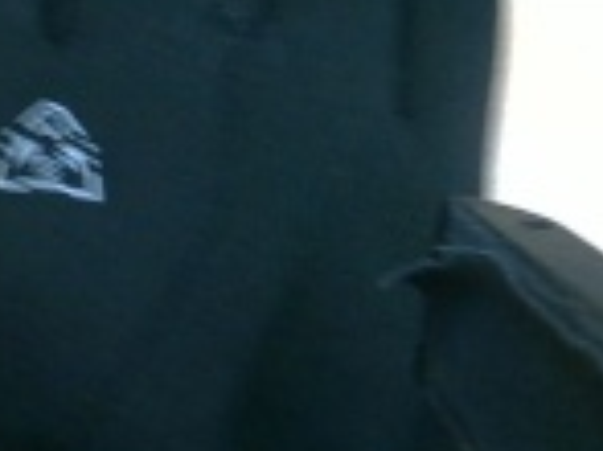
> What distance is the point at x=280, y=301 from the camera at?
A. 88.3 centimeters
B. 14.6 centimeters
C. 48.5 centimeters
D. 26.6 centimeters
B
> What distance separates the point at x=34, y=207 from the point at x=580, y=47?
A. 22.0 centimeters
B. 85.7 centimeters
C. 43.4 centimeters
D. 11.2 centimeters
D
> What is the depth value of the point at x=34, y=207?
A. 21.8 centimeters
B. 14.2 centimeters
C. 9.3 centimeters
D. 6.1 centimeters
B
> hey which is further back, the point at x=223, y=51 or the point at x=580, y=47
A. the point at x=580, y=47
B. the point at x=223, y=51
A
